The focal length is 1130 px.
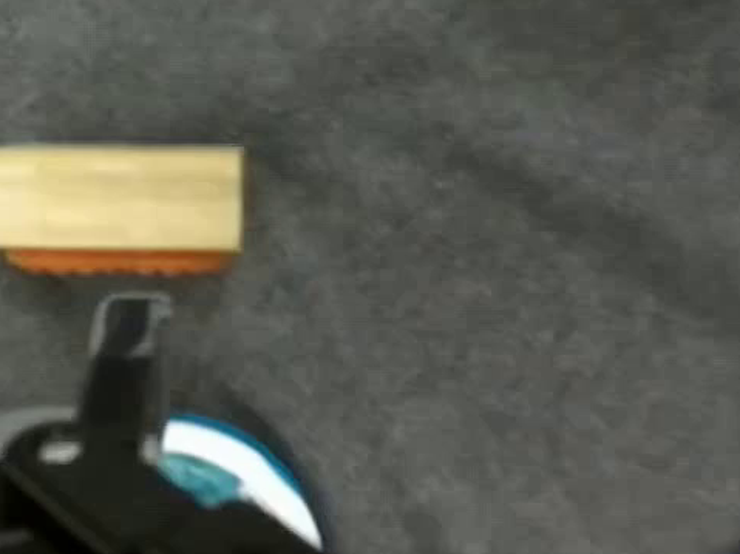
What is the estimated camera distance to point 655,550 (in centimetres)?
28.2

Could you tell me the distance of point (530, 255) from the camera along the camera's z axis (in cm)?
27.0

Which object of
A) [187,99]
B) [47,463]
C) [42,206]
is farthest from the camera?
[187,99]

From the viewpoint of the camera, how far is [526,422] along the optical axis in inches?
10.87

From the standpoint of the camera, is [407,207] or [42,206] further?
[407,207]

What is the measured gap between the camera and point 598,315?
0.896 ft

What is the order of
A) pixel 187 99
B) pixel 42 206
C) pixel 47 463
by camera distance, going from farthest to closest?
pixel 187 99, pixel 42 206, pixel 47 463

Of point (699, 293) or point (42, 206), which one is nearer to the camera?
point (42, 206)

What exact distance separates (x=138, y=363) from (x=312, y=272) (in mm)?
136

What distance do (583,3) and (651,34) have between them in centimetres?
1.7

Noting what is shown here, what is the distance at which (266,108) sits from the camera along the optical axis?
261mm

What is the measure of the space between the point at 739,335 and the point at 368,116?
0.332ft

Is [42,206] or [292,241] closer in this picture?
[42,206]

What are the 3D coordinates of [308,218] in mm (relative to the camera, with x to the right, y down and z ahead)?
(-15, -14, 266)

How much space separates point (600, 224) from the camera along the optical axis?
0.27 m

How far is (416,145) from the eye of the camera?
26.5cm

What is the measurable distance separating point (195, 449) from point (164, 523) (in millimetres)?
161

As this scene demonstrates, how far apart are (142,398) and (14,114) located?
152 millimetres

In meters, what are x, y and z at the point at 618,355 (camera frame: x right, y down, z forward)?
(0.058, 0.018, 0.275)

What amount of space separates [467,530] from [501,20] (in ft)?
0.40

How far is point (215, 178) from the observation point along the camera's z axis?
0.23 m

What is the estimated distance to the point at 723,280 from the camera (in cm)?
27.3

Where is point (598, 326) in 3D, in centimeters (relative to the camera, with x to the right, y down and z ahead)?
(5.3, 1.1, 27.4)
